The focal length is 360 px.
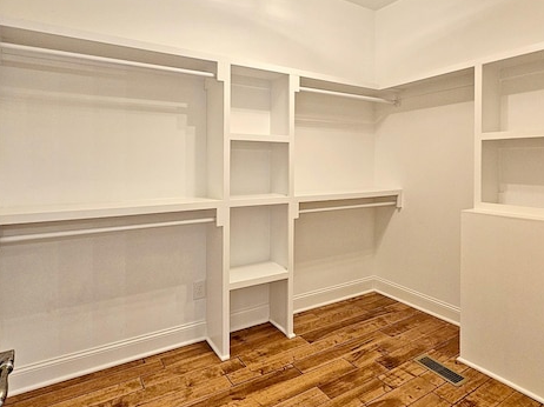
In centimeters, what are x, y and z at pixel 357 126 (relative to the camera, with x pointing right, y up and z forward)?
(81, 73, 338)

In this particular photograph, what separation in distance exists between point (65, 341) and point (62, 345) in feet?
0.07

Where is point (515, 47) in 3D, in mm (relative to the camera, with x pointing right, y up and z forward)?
(1678, 1077, 2486)

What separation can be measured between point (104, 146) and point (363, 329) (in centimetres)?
229

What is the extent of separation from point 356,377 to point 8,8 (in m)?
2.92

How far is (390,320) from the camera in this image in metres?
2.94

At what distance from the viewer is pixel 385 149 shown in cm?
341

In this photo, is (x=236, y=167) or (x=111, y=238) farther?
(x=236, y=167)

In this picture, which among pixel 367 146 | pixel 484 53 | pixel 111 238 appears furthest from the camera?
pixel 367 146

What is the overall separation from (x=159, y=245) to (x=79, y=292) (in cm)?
55

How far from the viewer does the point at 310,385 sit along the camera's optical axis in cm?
209

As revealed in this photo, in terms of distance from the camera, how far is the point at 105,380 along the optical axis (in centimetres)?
213

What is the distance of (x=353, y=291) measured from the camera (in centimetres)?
345

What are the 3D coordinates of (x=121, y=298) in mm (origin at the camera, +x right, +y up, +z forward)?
(-987, -623, 2311)

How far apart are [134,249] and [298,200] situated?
1190 millimetres

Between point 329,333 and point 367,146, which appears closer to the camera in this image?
point 329,333

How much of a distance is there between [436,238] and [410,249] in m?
0.29

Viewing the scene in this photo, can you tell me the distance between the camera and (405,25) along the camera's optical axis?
10.6ft

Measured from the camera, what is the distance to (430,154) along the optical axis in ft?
9.92

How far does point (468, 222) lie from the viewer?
230 centimetres

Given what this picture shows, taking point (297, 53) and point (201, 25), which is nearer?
point (201, 25)

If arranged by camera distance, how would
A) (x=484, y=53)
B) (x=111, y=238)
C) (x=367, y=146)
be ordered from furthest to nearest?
(x=367, y=146) > (x=484, y=53) > (x=111, y=238)

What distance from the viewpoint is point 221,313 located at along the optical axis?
93.0 inches
